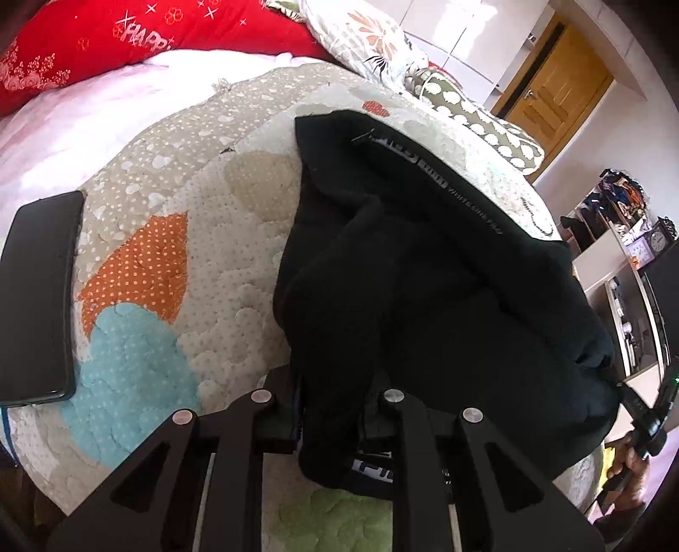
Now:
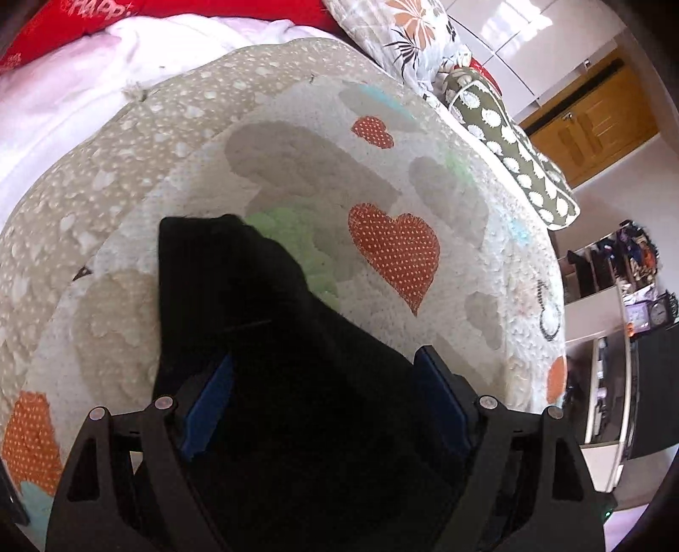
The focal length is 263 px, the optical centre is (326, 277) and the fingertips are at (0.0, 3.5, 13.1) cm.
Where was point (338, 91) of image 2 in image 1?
[347, 89]
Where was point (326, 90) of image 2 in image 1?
[339, 88]
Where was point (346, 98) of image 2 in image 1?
[353, 92]
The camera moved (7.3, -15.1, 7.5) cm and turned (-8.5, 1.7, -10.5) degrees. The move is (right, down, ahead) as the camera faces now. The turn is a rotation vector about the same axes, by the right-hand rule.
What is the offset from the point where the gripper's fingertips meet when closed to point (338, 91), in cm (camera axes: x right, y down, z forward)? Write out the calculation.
Same point in image 1: (347, 89)
Lens distortion: too large to triangulate
Depth by eye ≈ 23.8 cm
Right of the camera ≈ 1.3 cm
Down from the camera ≈ -20.7 cm
Offset = (right, down, depth) − fingertips = (1.3, -20.7, 23.8) − (0.0, 3.5, 13.1) = (1.3, -24.2, 10.7) cm
Would the fingertips close on that exact spot? no
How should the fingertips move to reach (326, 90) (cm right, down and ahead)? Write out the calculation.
Same point in image 1: (339, 88)
Lens distortion: too large to triangulate
Depth by eye ≈ 23.0 cm
Right of the camera ≈ 0.0 cm
Down from the camera ≈ -20.2 cm
Offset = (right, down, depth) − fingertips = (0.0, -20.2, 23.0) − (0.0, 3.5, 13.1) = (0.0, -23.7, 9.9) cm
Would the fingertips close on that exact spot? no
